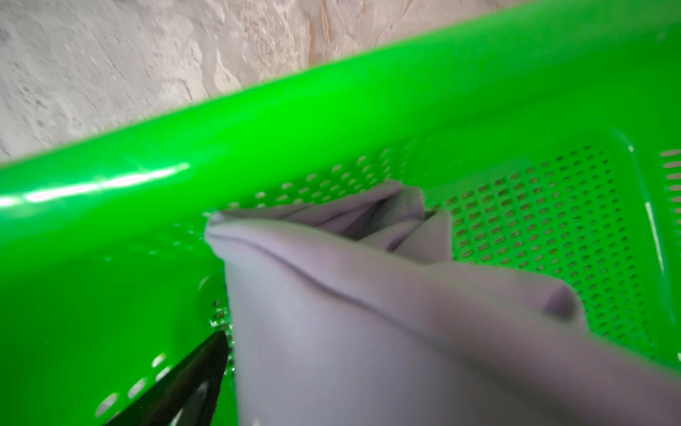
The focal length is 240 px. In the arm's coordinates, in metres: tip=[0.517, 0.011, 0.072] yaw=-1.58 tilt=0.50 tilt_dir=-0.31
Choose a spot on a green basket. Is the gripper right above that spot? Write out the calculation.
Green basket: pixel (568, 191)
Spot straight below the gripper: (328, 298)
Gap right in the picture ≈ 0.165 m
Gap up in the picture ≈ 0.065 m
Picture right, in the arm's axes = (cos(yaw), sin(yaw)) = (cos(-1.58), sin(-1.58)) = (-0.009, -1.000)
Picture up, in the arm's axes = (-sin(yaw), cos(yaw)) = (1.000, -0.009)
Move = gap right × picture right + gap up × picture up = 0.165 × (-0.009, -1.000) + 0.065 × (1.000, -0.009) = (0.064, -0.166) m
New position = tip + move = (0.517, 0.011) + (0.064, -0.166) = (0.581, -0.155) m
Length of the move = √(0.064² + (-0.166)²) = 0.178 m
Lined up (within 0.02 m)? 0.178 ≥ 0.02, so no
